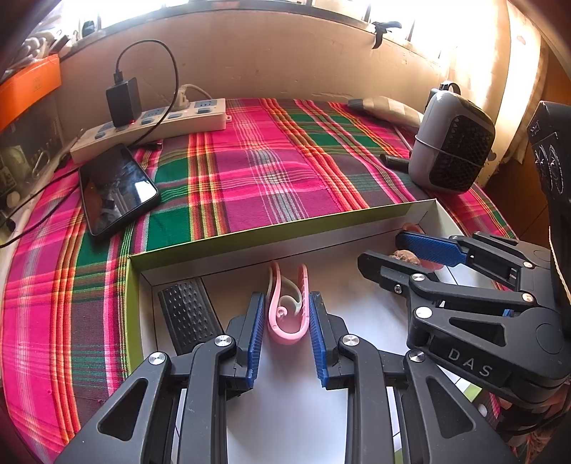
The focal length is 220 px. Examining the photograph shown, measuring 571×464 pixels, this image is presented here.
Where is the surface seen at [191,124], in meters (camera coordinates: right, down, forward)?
(-0.124, -0.155, 0.239)

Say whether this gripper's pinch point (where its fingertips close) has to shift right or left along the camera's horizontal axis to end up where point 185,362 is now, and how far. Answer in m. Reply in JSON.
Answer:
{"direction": "left", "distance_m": 0.038}

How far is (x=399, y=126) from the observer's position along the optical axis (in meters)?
0.358

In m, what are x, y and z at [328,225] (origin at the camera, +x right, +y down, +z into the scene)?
(0.028, -0.011, 0.140)

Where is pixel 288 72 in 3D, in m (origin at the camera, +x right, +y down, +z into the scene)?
(0.006, -0.349, 0.352)

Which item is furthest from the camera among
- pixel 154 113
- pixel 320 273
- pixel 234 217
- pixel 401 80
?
pixel 401 80

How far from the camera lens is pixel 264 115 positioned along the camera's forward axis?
0.307 metres

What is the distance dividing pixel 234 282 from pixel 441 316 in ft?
0.380

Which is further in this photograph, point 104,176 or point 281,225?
point 104,176

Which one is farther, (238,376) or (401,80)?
(401,80)

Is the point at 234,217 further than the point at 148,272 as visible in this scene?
Yes

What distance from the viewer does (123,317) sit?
10.9cm

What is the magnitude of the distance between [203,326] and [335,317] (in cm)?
6.3

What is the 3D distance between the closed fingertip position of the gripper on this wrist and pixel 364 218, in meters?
0.079

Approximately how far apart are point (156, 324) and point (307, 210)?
144 millimetres

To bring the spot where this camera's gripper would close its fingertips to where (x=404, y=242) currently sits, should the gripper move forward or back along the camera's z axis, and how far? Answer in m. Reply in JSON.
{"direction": "forward", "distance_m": 0.023}

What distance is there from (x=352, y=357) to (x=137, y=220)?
0.183 meters

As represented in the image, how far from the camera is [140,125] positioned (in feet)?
0.718

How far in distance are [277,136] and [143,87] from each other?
1.008 ft

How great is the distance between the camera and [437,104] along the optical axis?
15.8cm

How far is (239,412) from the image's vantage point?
0.293 ft

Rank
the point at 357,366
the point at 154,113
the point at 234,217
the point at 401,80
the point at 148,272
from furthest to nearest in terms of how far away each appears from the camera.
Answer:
1. the point at 401,80
2. the point at 154,113
3. the point at 234,217
4. the point at 148,272
5. the point at 357,366

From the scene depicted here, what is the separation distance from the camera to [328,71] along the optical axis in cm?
36.4

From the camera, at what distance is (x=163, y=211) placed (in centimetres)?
16.4

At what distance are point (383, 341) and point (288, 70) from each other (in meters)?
0.477

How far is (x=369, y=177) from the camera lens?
23.1 centimetres

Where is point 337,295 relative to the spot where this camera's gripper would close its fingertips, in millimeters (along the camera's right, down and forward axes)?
(34, 0, 8)
